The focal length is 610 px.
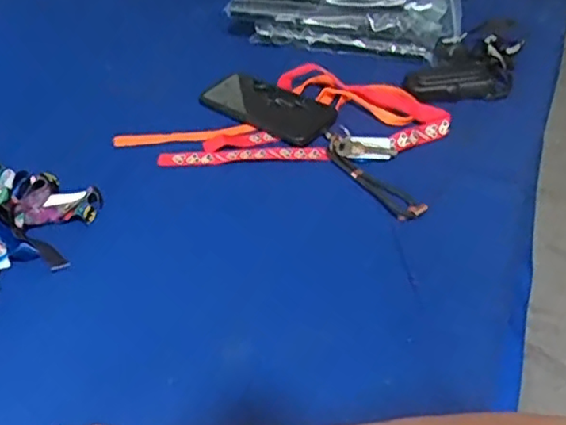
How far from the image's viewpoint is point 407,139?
69.8 centimetres

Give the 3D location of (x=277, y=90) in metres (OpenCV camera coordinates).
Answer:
(-0.007, -0.155, 0.776)

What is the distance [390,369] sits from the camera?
490 mm

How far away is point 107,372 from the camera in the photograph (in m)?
0.487

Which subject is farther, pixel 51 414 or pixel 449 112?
pixel 449 112

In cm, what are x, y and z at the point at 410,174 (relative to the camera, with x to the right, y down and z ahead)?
(13.6, -4.1, 65.4)

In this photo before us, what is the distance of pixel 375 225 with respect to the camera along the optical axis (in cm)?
60.3

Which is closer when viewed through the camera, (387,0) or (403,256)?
(403,256)

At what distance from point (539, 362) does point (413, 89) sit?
0.830 metres

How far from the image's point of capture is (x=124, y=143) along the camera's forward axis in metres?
0.709

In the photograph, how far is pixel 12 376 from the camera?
47.8cm

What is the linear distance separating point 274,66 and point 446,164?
13.83 inches

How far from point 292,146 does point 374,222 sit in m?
0.159

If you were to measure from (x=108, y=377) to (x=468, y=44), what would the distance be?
674mm

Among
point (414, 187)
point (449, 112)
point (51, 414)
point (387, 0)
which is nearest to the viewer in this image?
point (51, 414)

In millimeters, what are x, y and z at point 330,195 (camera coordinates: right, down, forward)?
(50, -18, 638)

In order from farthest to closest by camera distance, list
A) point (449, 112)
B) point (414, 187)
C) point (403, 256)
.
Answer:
point (449, 112)
point (414, 187)
point (403, 256)

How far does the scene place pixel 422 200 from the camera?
2.081 feet

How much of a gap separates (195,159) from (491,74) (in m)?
0.407

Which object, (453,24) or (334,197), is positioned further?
(453,24)

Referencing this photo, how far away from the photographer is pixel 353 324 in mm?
518

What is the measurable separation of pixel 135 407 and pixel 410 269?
270 mm

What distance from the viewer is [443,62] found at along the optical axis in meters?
0.835
